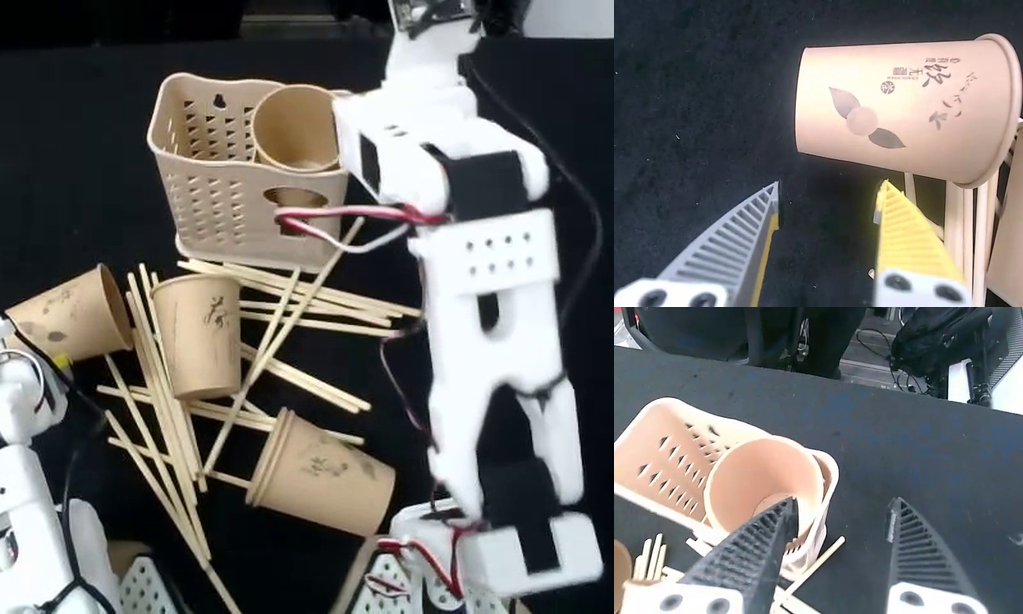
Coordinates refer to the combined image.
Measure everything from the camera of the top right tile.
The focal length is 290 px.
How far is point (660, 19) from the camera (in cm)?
18.2
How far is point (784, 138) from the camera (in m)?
0.179
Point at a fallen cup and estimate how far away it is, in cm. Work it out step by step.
Location: (902, 115)
Edge pixels: (908, 43), (908, 172)
Apparent span = 172 - 43 = 129 px
Actual span: about 5.6 cm
Distance = focal length * actual span / apparent span = 290 * 5.6 / 129 = 12.6 cm
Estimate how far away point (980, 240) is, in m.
0.168
